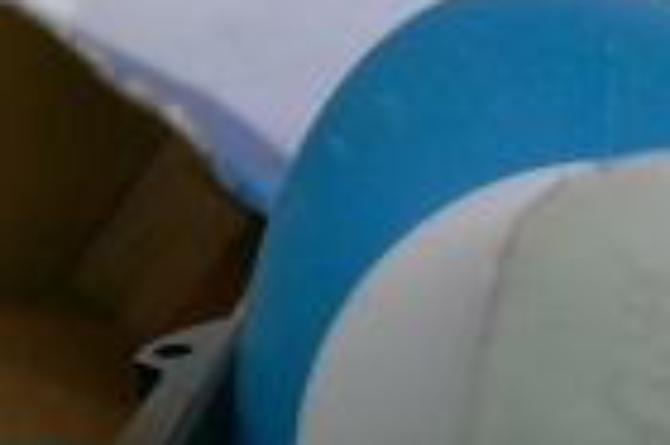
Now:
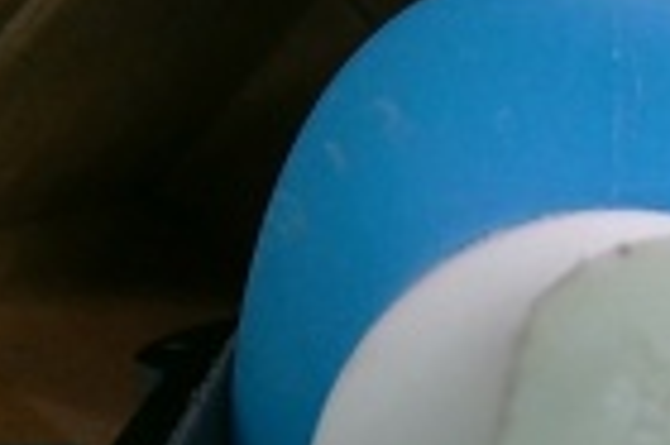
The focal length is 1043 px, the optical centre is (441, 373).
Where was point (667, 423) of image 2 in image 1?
moved
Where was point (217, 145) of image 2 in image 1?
hidden
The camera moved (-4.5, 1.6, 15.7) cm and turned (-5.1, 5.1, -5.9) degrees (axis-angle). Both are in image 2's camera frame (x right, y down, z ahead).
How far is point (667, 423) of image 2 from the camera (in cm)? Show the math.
Same point in image 1: it moved, so can't triangulate
Estimated depth ≈ 6.5 cm
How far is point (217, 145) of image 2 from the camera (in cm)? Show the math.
Same point in image 1: hidden, so can't triangulate
Estimated depth ≈ 25.7 cm
